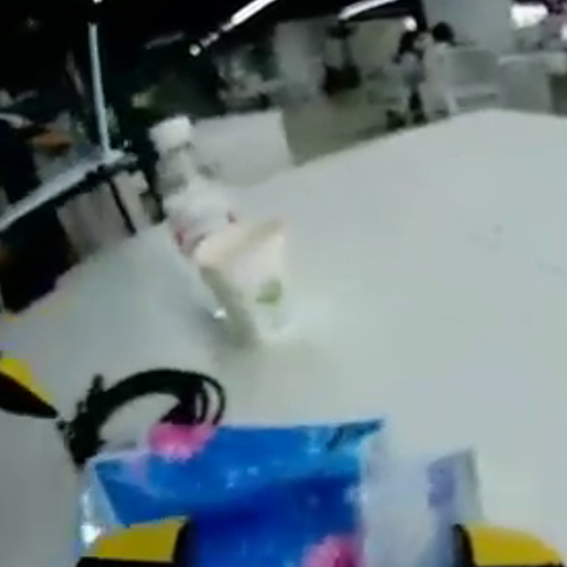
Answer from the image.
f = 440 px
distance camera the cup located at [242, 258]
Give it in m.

0.284 m

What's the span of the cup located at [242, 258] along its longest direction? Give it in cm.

9.1 cm

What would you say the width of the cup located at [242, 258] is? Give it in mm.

55 mm

